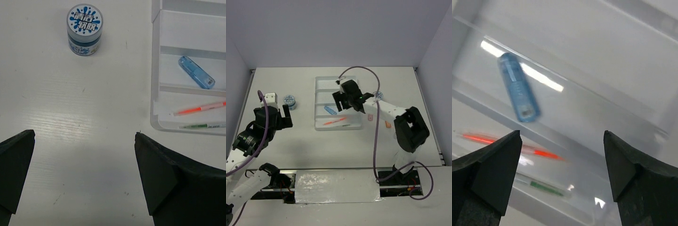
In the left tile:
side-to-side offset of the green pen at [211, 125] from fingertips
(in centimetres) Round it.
From here, 24 centimetres right.
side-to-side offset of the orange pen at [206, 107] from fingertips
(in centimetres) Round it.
From here, 24 centimetres right.
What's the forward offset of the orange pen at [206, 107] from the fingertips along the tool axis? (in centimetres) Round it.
Estimated 16 centimetres.
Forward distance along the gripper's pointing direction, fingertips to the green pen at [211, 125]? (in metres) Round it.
About 0.14 metres.
